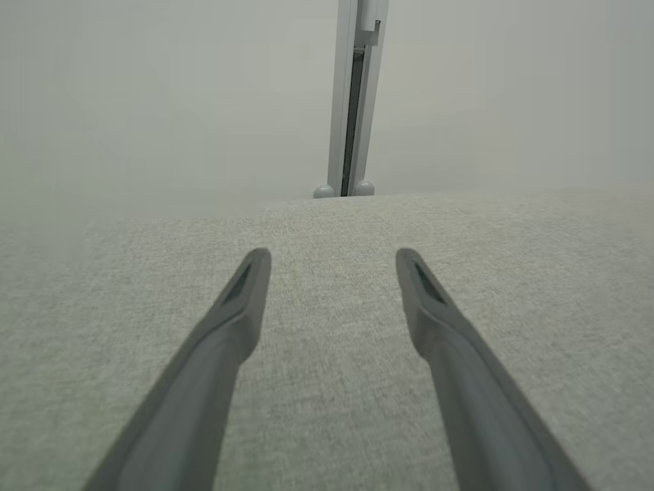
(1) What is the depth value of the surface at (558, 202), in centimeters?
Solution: 27.2 cm
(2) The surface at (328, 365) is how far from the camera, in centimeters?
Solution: 12.0 cm
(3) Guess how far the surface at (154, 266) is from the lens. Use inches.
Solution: 6.8 in
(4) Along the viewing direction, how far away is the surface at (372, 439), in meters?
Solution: 0.098 m
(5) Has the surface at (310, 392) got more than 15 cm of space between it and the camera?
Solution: No
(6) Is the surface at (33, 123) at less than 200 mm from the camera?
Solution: No
